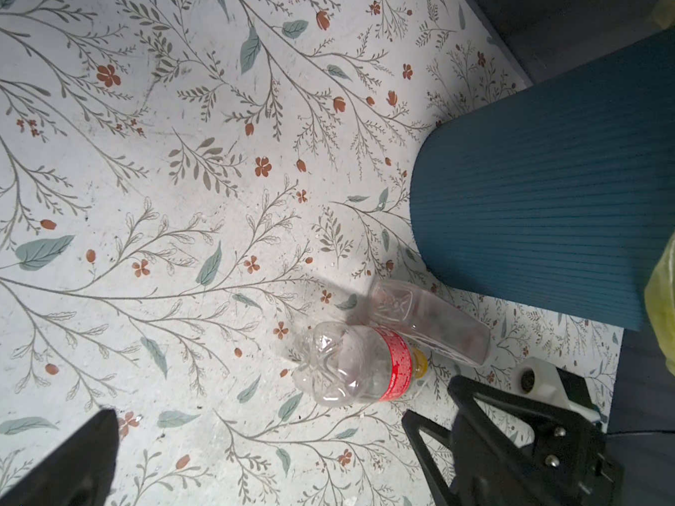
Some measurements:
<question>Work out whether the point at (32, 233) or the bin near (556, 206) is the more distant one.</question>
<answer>The bin near (556, 206) lies farther out.</answer>
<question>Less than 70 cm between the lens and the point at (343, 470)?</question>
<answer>yes</answer>
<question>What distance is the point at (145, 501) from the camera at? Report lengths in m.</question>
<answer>Roughly 0.236 m.</answer>
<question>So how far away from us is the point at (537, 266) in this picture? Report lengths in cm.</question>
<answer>About 31.1 cm from the camera.</answer>
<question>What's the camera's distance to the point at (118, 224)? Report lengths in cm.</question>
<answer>It's roughly 21.6 cm from the lens.</answer>
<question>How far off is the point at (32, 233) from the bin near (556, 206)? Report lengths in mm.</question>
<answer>Roughly 367 mm.</answer>
